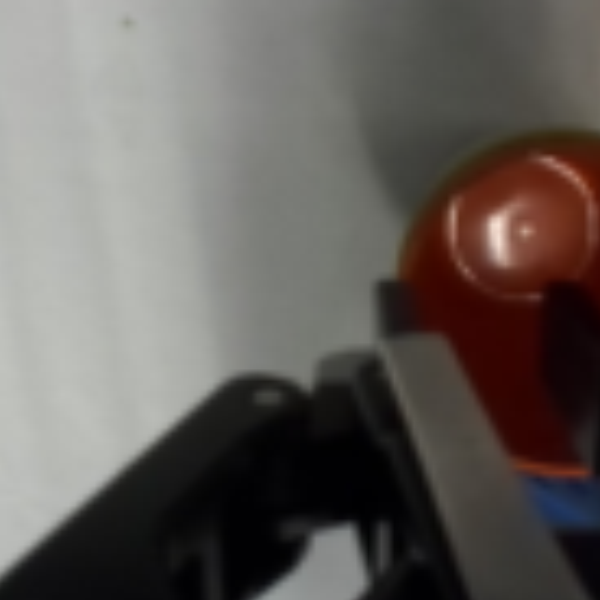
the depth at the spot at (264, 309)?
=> 289 mm.
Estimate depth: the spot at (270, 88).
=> 265 mm.
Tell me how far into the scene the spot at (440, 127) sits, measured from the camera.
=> 263 mm.
